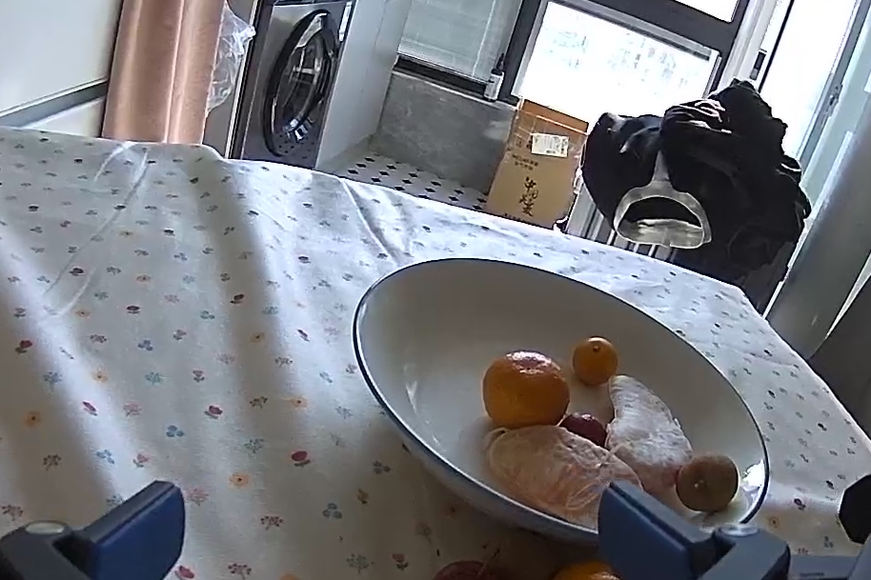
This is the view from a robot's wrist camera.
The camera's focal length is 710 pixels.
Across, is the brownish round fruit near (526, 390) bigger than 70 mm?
no

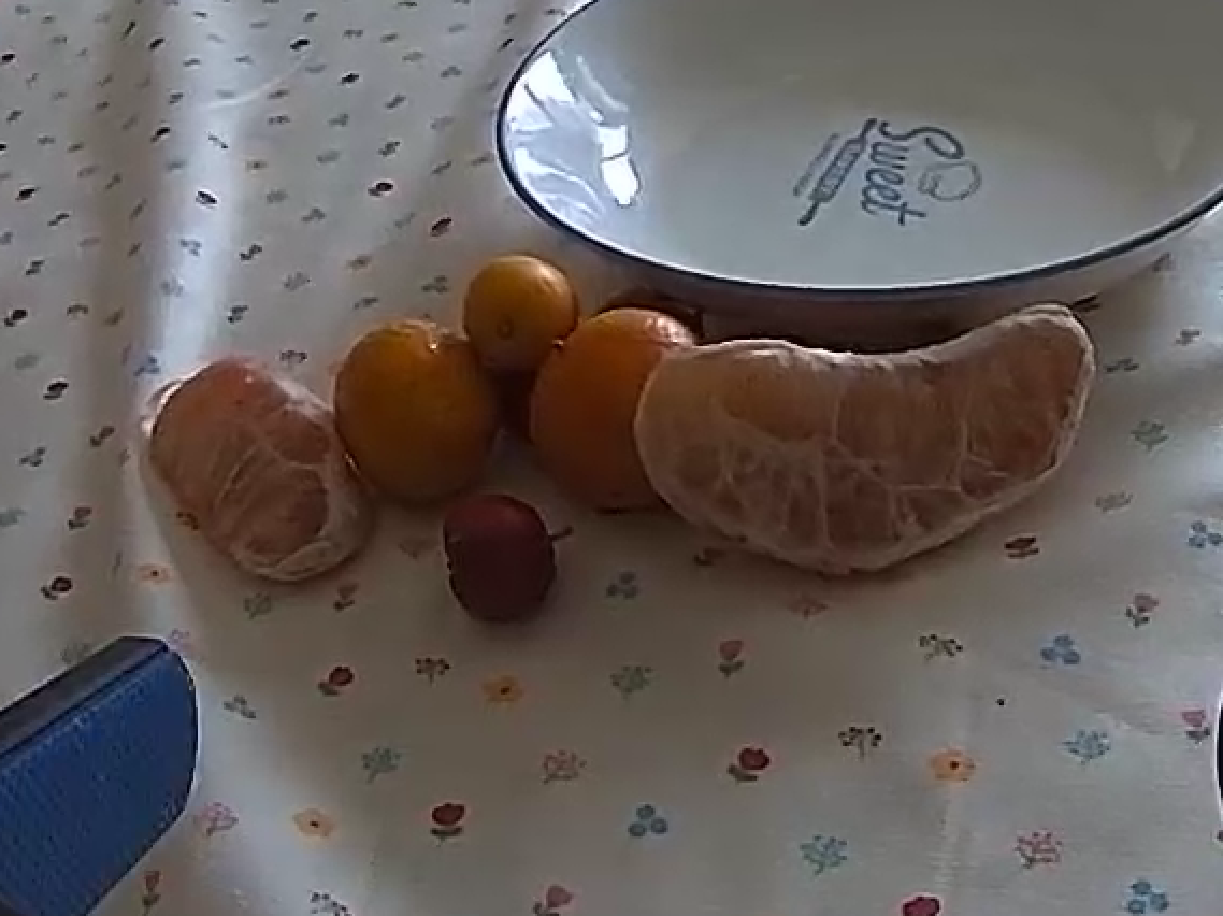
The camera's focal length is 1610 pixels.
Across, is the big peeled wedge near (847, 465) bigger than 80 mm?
no

